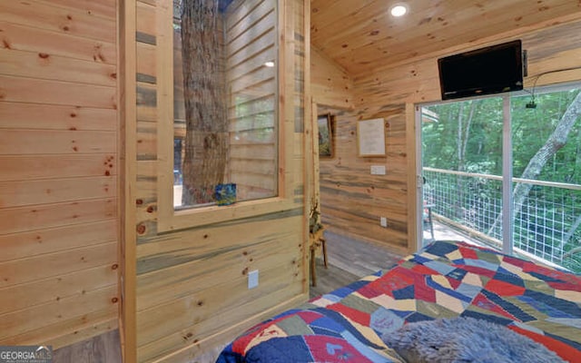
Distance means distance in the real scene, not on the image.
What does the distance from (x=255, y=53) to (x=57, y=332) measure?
2.39 m

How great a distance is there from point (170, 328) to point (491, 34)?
359 cm

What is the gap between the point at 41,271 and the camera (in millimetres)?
1700

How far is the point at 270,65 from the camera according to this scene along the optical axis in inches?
82.4

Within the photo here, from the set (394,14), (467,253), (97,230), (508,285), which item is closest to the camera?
(508,285)

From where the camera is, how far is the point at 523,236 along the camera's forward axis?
8.89 ft

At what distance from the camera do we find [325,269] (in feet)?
9.68

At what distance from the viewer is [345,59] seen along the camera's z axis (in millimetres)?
3475

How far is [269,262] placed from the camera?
6.56ft

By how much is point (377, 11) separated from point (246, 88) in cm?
156

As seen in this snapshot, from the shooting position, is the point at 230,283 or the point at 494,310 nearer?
the point at 494,310

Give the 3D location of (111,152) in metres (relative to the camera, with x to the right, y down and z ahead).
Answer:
(-1.28, -0.21, 1.91)

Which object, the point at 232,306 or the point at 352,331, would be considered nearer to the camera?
the point at 352,331

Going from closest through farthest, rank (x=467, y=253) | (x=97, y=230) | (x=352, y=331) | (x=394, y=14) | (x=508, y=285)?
(x=352, y=331)
(x=508, y=285)
(x=467, y=253)
(x=97, y=230)
(x=394, y=14)

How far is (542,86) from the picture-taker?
7.73ft

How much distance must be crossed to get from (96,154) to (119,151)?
0.21 meters

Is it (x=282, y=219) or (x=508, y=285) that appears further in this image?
(x=282, y=219)

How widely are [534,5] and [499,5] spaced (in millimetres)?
247

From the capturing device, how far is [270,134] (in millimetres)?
2117

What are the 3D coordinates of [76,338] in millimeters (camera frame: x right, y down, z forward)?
(-1446, 1059, 1803)

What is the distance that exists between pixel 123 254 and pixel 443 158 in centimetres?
334

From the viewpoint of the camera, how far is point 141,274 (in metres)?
1.44

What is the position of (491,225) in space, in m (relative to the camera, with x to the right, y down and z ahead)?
(2.19, 0.48, 2.91)
